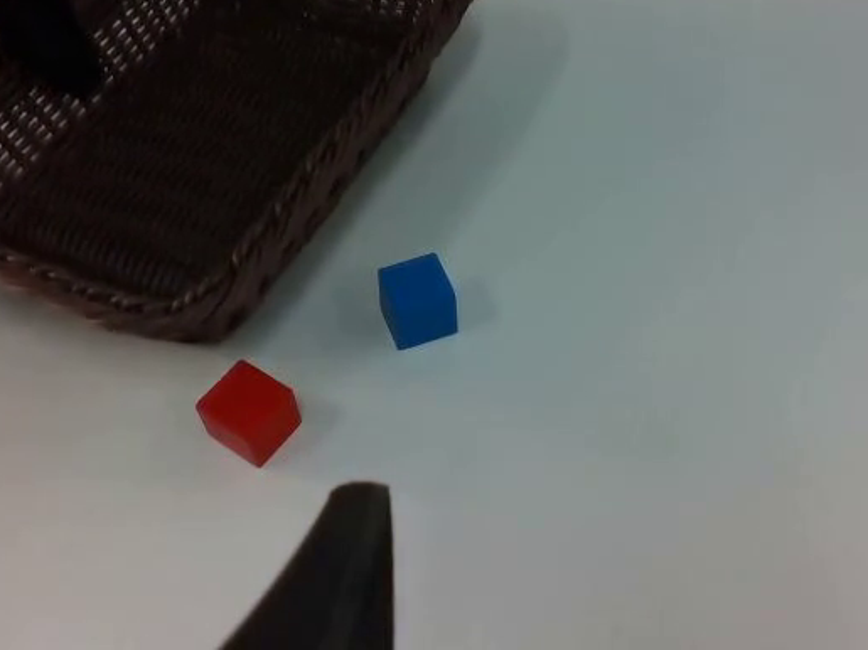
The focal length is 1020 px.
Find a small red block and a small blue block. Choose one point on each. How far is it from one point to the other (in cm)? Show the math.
Small red block: at (251, 413), depth ≈ 43.0 cm
Small blue block: at (415, 287), depth ≈ 46.6 cm
Gap in the image plane ≈ 8.6 cm
Depth gap = 46.6 − 43.0 = 3.6 cm
Distance = √(gap in the image plane² + depth gap²) = √(8.6² + 3.6²) = 9.3 cm
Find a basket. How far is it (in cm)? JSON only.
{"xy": [270, 27], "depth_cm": 62.7}
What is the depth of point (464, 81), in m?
0.603
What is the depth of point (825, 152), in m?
0.552
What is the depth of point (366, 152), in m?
0.528
